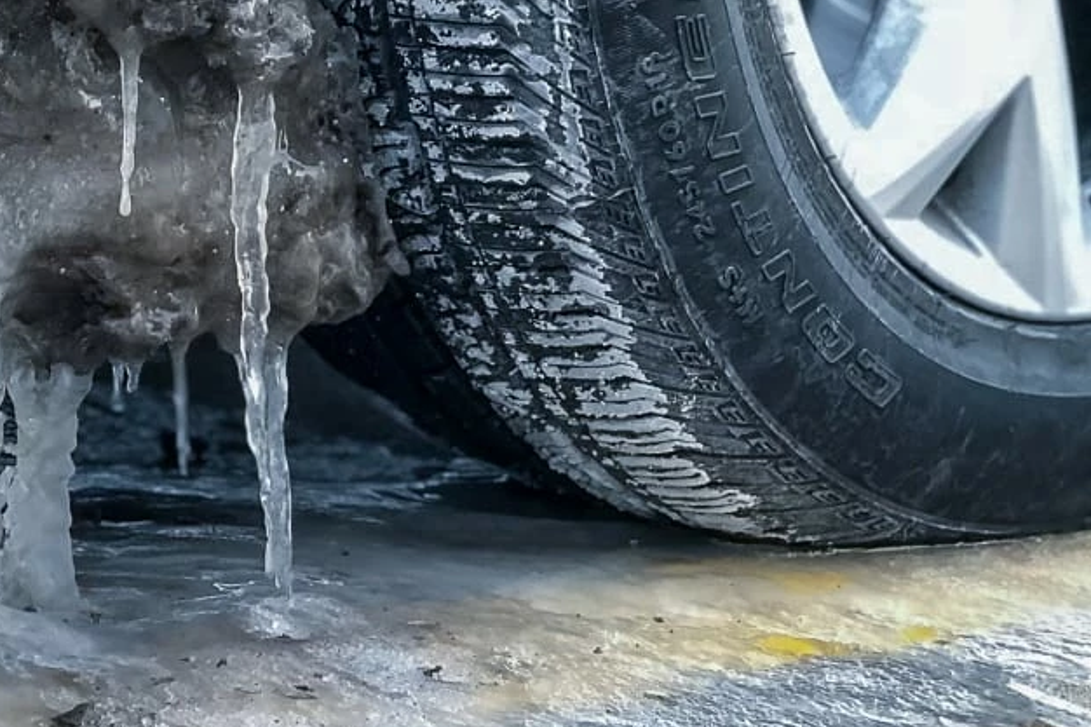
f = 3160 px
Between the wheel spoke located at (955, 16) and the ice chunk located at (258, 323), how far is it?
[a] 0.37 metres
[b] 0.63 metres
a
What's the camera depth reading for the ice chunk located at (258, 323)?
[a] 2.27 metres
[b] 1.21 metres
[c] 7.91 metres
[d] 4.23 metres
b
What's the straight distance from the point at (1036, 93) over to the point at (992, 163)?
[a] 0.01 metres
[b] 0.08 metres
[c] 0.02 metres
[d] 0.04 metres
d
I want to know how far the wheel spoke located at (955, 16) is from the camera.
[a] 2.74 metres
[b] 0.70 metres
[c] 1.38 metres
[d] 0.35 metres
c
The point at (926, 426): less than 2.7 metres from camera?
[a] No
[b] Yes
b
Give an estimate of the distance between the point at (926, 426) and the point at (739, 372).
[a] 0.12 metres
[b] 0.23 metres
a
